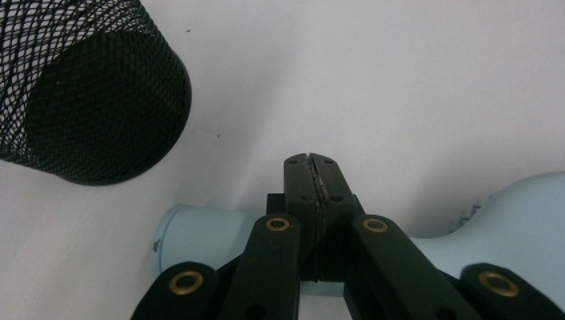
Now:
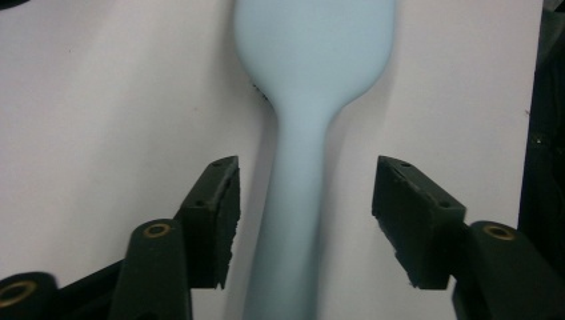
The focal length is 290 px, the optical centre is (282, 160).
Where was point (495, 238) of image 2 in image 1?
on the gripper
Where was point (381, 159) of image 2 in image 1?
on the gripper
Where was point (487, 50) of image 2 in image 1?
out of view
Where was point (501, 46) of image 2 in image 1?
out of view
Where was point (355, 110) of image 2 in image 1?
out of view
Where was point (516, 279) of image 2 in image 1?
on the gripper
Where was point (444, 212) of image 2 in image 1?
on the gripper
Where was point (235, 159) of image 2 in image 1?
on the gripper
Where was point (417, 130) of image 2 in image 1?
out of view
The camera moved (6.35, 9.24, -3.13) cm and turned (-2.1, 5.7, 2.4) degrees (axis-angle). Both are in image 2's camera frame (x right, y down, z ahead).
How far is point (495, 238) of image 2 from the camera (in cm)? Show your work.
Same point in image 1: it moves with the camera, so can't triangulate
Estimated depth ≈ 6.4 cm
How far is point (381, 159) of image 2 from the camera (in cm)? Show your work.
Same point in image 1: it moves with the camera, so can't triangulate
Estimated depth ≈ 9.5 cm
